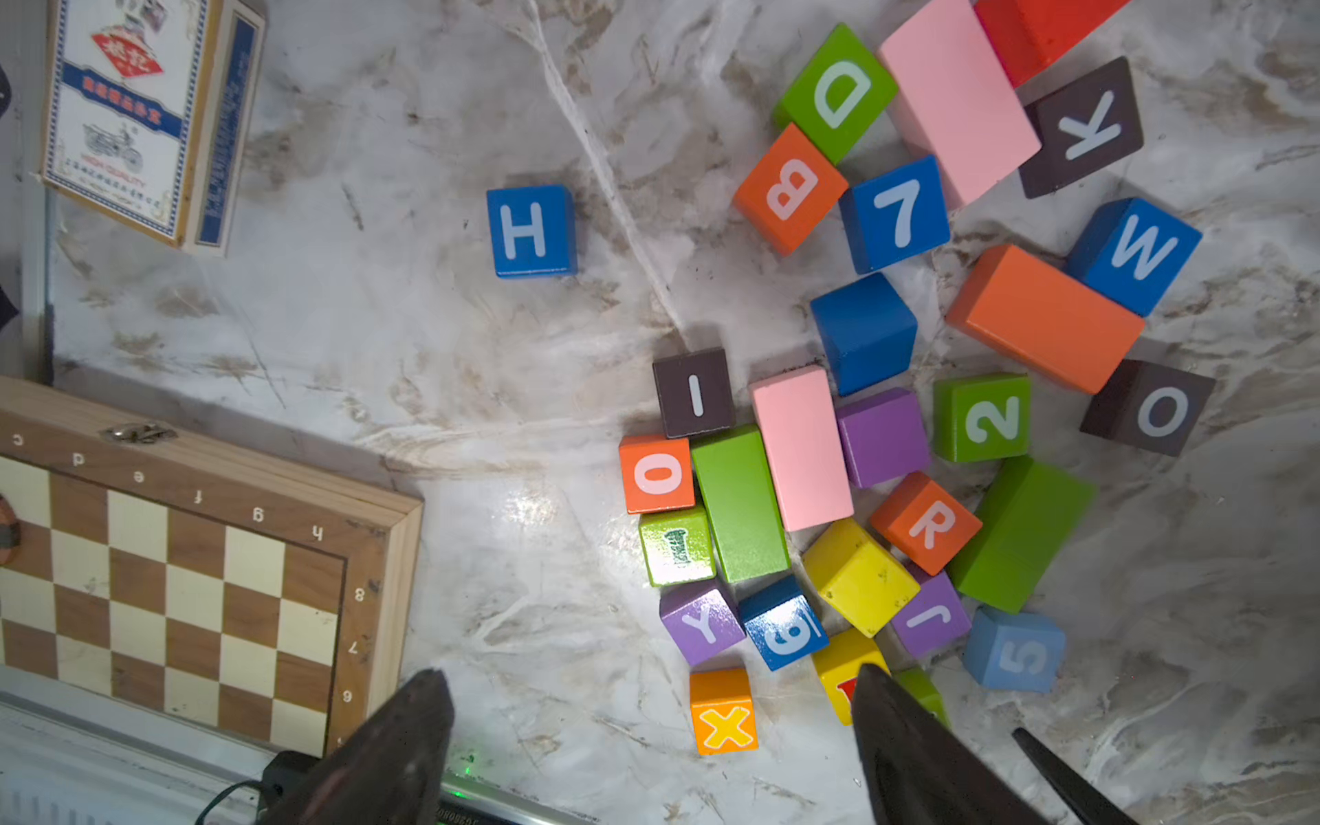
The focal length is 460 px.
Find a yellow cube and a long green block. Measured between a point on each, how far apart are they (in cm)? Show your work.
Yellow cube: pixel (859, 577), depth ≈ 18.2 cm
Long green block: pixel (731, 465), depth ≈ 18.9 cm
Offset across the image ≈ 6.3 cm
Depth offset = 18.9 - 18.2 = 0.7 cm
Distance = sqrt(offset across the image^2 + depth offset^2) = sqrt(6.3^2 + 0.7^2) = 6.3 cm
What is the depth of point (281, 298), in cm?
19.8
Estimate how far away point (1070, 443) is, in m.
0.195
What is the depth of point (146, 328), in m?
0.204
